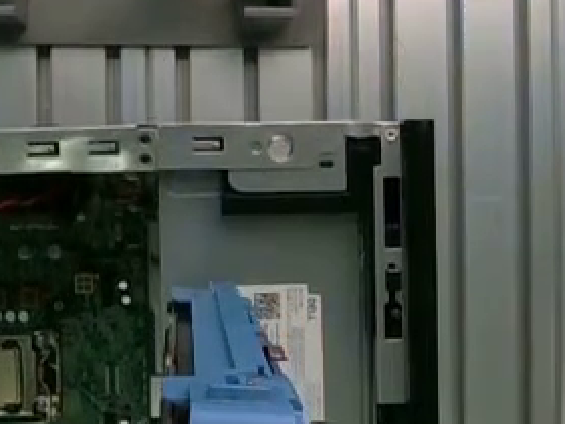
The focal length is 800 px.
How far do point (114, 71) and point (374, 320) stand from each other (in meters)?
0.227

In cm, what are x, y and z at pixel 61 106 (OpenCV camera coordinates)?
(-12.6, -6.0, 44.2)

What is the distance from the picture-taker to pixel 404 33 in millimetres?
469

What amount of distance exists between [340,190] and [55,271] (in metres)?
0.203

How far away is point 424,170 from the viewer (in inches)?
11.89

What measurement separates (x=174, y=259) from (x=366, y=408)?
93mm

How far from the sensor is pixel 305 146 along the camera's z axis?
29.5 centimetres

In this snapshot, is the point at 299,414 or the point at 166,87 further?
the point at 166,87

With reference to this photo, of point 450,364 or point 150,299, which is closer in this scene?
point 150,299

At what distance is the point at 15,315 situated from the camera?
430 mm

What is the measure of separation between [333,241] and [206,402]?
0.560 feet

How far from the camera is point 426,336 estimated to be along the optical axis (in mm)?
306

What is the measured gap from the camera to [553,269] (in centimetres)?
49.1

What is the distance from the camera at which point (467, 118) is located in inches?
18.78

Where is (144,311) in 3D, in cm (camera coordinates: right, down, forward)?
(-7.7, 5.5, 44.2)

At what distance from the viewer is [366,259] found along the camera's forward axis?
311 millimetres

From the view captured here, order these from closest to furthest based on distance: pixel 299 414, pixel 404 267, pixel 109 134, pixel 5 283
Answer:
pixel 299 414, pixel 109 134, pixel 404 267, pixel 5 283

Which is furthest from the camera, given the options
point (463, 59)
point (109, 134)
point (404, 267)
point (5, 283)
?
point (463, 59)

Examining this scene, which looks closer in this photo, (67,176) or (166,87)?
(67,176)

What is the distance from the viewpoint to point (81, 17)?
436mm

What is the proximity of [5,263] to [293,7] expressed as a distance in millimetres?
210

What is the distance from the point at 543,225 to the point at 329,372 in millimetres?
226

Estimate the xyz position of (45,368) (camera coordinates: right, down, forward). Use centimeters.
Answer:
(-13.1, 8.6, 43.4)
